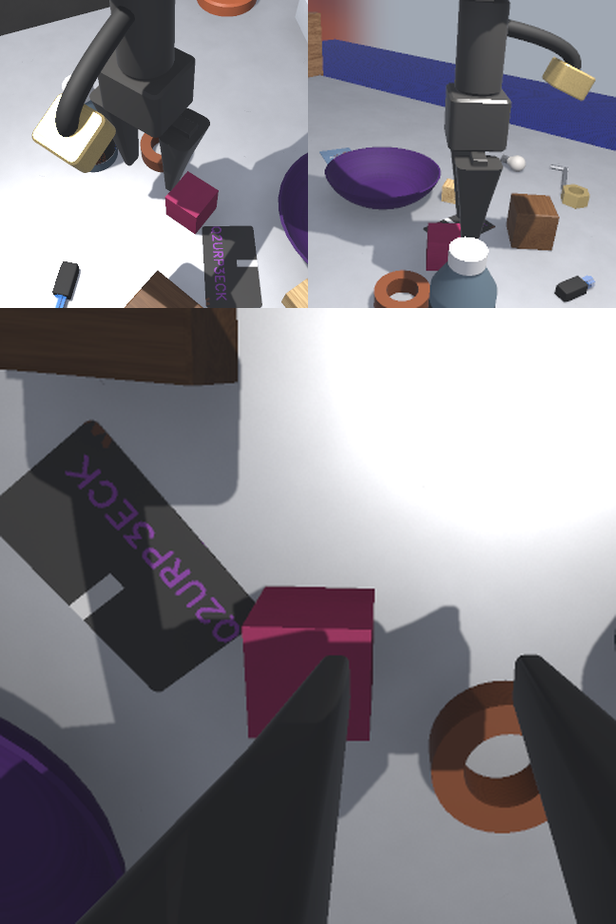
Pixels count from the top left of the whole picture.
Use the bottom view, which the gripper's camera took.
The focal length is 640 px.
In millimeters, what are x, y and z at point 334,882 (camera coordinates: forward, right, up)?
(279, 12, -115)

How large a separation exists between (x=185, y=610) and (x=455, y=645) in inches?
3.91

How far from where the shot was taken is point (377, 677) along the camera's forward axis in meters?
0.241

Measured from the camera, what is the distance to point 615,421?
198 millimetres

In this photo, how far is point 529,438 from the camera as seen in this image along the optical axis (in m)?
0.203

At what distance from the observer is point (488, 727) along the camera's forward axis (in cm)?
22.2

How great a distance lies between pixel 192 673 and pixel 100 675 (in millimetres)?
35

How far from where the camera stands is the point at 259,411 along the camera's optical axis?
21.2cm

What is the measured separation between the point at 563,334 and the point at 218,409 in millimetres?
113

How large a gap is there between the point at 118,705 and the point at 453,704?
128mm

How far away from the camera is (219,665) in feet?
0.811

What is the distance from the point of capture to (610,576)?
0.216 m

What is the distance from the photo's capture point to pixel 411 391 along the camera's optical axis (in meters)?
0.203

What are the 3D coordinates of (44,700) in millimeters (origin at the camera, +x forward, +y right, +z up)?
(261, -99, -32)
